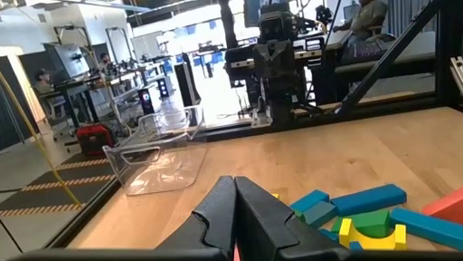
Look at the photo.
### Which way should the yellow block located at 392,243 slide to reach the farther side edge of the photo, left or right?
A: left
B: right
A

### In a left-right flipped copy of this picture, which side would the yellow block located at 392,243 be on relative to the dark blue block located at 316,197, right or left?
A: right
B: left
B

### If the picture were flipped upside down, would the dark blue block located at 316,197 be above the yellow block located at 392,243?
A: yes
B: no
B

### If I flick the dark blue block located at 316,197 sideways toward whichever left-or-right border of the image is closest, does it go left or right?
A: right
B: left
A

